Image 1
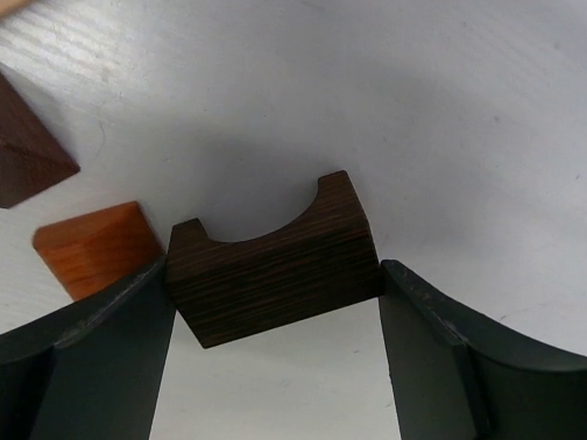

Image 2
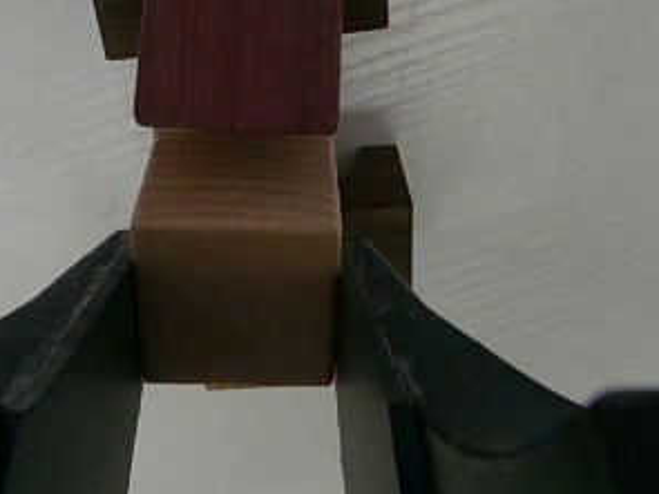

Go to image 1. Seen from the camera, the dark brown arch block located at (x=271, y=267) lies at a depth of 5.2 inches.
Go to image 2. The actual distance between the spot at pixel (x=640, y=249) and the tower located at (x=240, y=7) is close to 6.4 inches.
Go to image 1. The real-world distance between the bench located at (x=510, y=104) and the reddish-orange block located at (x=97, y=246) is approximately 5.3 inches.
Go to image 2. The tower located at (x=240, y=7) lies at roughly 5.0 inches from the camera.
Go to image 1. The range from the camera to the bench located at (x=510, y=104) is 5.4 inches.
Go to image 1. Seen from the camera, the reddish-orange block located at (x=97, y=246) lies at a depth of 5.5 inches.
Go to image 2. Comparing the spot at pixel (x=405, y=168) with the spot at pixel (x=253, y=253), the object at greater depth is the spot at pixel (x=405, y=168).
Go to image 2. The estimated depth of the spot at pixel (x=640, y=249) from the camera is 9.8 inches.
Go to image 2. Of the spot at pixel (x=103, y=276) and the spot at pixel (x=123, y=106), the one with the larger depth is the spot at pixel (x=123, y=106).
